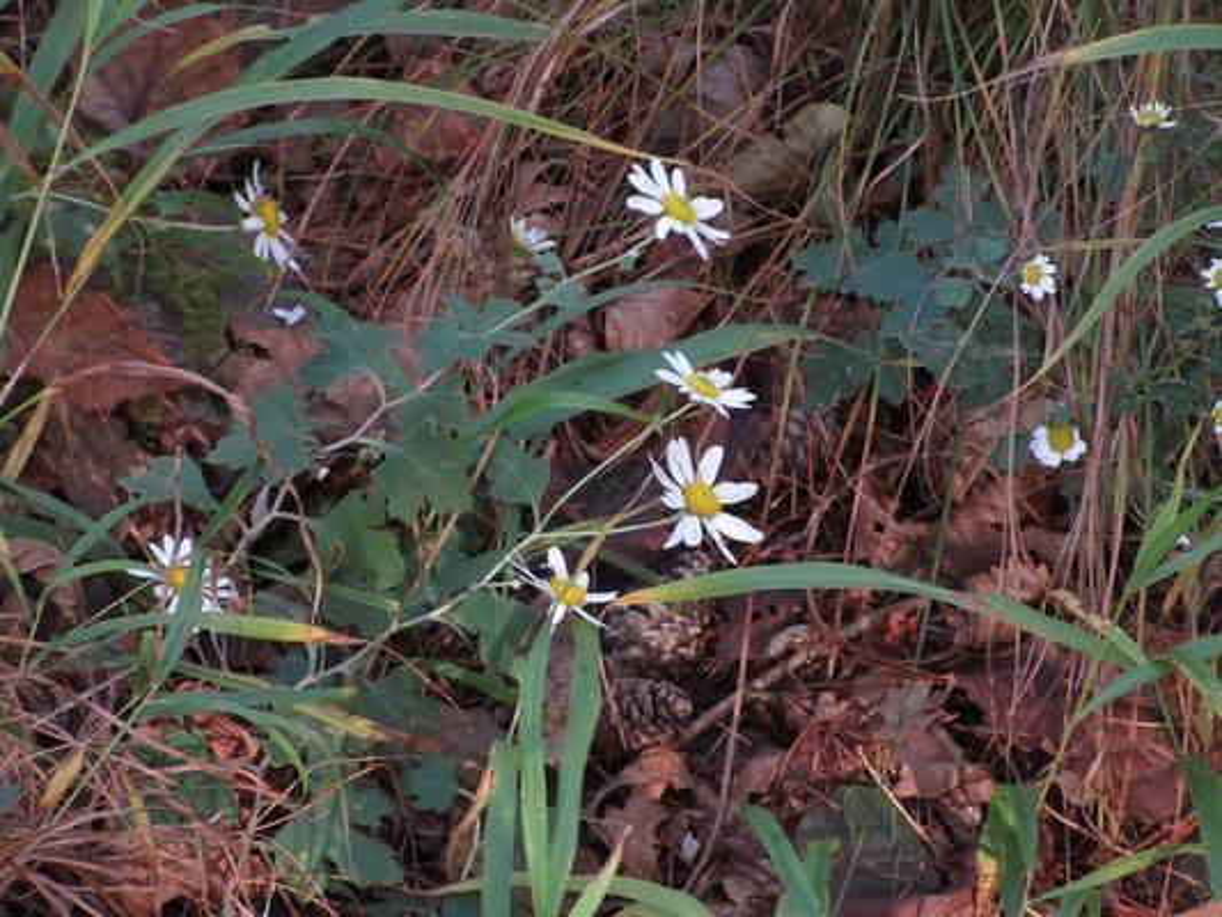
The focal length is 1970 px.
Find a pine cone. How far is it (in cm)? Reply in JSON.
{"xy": [654, 638], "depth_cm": 85.0}
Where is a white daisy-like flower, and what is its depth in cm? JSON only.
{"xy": [702, 498], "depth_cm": 73.6}
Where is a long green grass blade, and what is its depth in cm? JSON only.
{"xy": [335, 90], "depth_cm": 72.3}
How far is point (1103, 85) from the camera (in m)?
0.876
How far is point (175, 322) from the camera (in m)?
0.930
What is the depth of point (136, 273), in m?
0.935
